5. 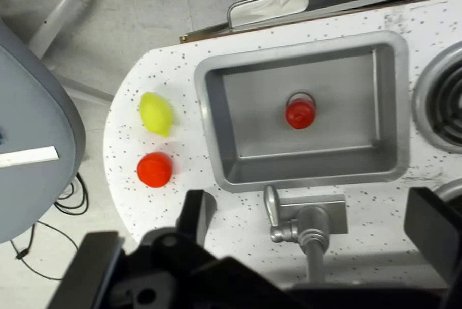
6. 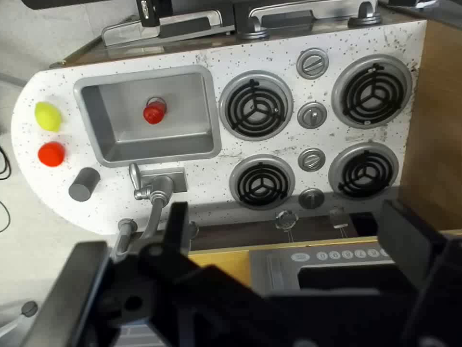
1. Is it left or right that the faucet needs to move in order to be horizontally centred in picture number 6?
right
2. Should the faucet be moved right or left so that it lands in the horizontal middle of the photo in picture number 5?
left
